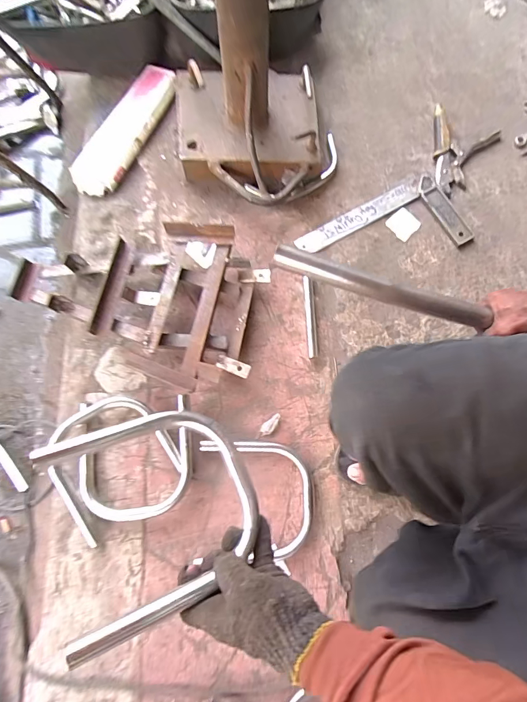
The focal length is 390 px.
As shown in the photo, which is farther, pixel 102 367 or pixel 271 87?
pixel 271 87

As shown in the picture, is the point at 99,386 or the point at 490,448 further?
the point at 99,386

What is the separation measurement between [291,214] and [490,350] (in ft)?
2.04

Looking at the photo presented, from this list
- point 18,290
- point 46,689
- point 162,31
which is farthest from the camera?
point 162,31

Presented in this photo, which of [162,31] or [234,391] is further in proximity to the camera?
[162,31]

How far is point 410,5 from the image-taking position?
106.6cm

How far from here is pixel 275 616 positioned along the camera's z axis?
1.054 ft

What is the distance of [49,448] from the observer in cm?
40.0

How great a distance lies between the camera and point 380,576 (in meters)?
0.44

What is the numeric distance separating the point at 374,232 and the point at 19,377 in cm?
86.1

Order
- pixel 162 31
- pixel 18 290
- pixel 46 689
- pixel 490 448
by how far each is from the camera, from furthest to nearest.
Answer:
pixel 162 31 > pixel 18 290 > pixel 46 689 > pixel 490 448

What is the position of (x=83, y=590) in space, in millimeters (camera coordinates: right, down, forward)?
(-296, 397, 636)

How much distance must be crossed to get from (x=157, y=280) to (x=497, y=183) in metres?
0.81

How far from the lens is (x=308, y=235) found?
2.789 ft

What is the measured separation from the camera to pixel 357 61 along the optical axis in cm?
99.7

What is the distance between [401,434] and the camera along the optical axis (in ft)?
1.06

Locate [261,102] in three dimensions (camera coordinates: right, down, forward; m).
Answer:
(-0.003, -0.516, 0.820)

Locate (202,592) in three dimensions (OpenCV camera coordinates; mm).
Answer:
(-60, 237, 373)

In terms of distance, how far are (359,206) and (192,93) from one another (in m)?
0.44

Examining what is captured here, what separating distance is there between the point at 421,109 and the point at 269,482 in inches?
37.29

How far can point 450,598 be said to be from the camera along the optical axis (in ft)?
1.22

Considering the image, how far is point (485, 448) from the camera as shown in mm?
318

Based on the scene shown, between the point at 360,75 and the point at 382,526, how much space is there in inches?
41.72
